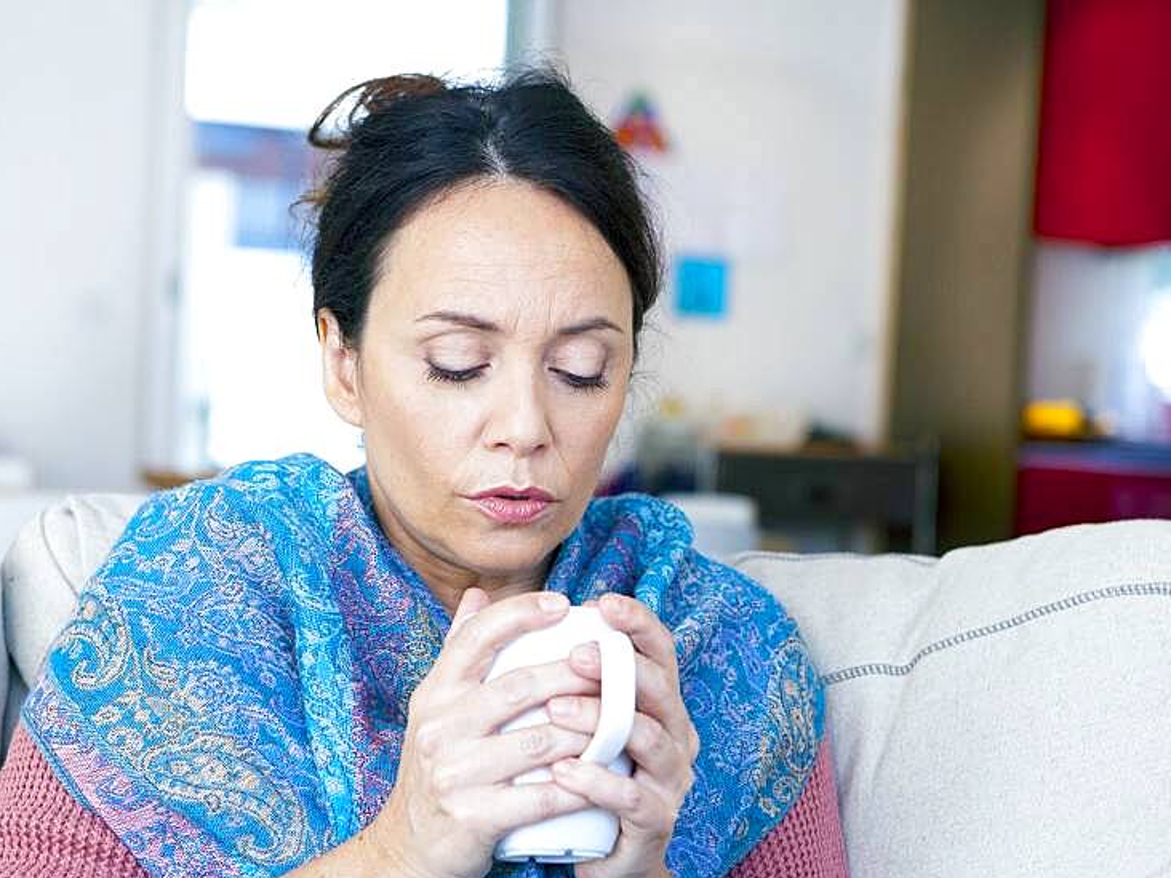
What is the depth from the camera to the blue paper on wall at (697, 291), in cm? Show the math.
Edge pixels: (701, 254), (701, 319)
True size across the line of sight ≈ 21.3 cm
Size in the image = 319 - 254 = 65 px
Focal length ≈ 1760 px
Depth = focal length · true size / size in the image = 1760 · 21.3 / 65 = 576.7 cm
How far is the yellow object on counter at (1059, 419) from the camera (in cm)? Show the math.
Edge pixels: (1021, 419), (1088, 419)
True size across the line of sight ≈ 20.3 cm
Size in the image = 1088 - 1021 = 67 px
Depth = focal length · true size / size in the image = 1760 · 20.3 / 67 = 533.3 cm
